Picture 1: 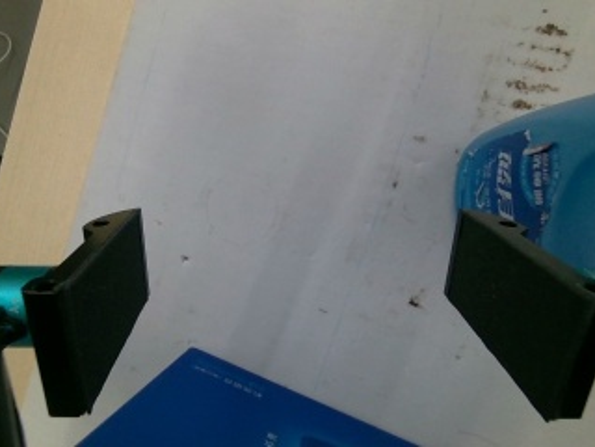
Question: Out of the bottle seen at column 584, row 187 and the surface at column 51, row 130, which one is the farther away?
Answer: The surface at column 51, row 130 is the farther one.

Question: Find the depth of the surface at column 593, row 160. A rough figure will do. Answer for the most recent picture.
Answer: Somewhere near 12 cm.

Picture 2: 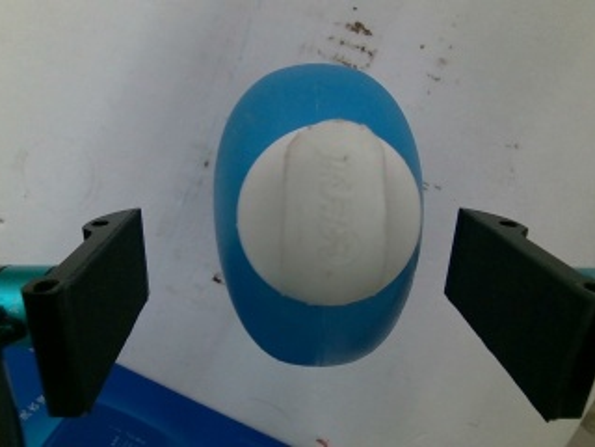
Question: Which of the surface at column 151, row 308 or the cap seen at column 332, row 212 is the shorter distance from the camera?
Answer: The cap seen at column 332, row 212, by the look of it.

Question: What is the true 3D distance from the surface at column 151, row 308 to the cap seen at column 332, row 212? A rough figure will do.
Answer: They're about 24 cm apart.

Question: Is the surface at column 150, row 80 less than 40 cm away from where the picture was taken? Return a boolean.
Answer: True

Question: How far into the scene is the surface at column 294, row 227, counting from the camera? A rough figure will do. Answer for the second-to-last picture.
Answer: 27 cm.

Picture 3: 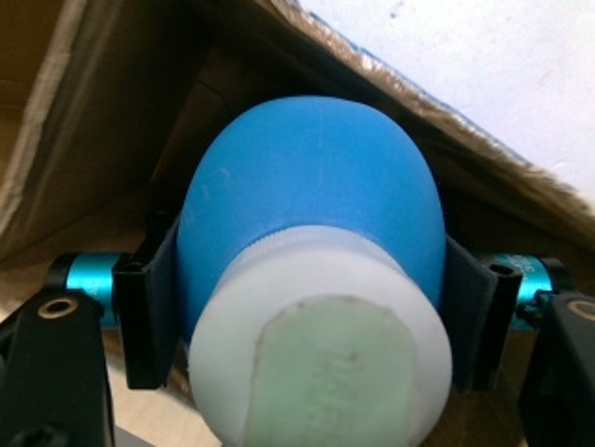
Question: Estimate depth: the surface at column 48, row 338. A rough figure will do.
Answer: Its depth is about 6 cm.

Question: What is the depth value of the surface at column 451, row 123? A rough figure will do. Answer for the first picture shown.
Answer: 26 cm.

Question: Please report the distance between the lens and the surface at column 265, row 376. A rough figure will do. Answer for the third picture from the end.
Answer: 28 cm, roughly.

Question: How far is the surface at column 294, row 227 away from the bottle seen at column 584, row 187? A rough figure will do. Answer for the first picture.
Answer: They're about 17 cm apart.

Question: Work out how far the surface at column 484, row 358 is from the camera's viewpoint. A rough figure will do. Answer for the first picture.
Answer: 26 cm.

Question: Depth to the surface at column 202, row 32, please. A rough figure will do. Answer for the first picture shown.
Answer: I'd estimate 27 cm.

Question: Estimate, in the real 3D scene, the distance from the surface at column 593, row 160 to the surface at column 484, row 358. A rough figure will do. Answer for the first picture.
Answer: Roughly 18 cm in a straight line.

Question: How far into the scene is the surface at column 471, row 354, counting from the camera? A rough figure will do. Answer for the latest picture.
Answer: It's roughly 9 cm from the lens.

